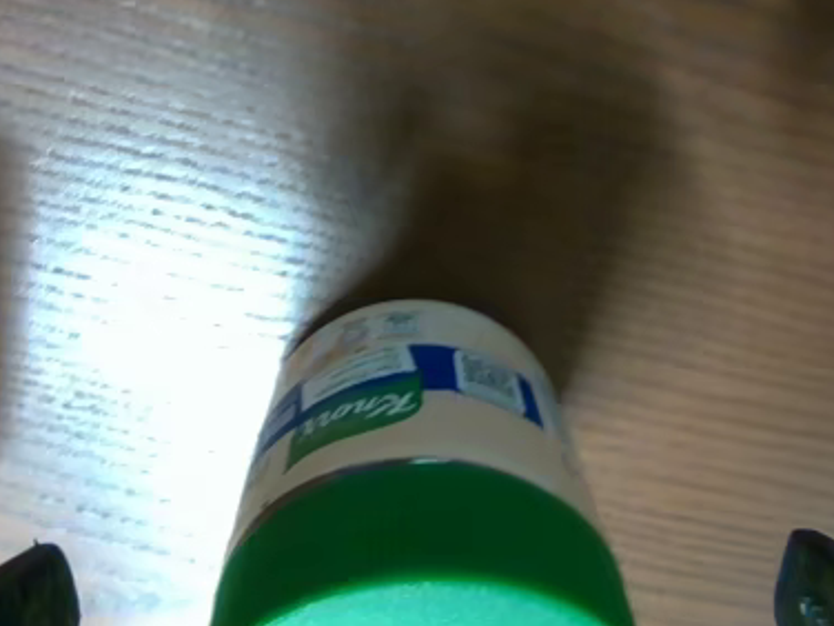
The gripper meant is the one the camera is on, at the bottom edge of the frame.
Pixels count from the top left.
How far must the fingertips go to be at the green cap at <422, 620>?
5 mm
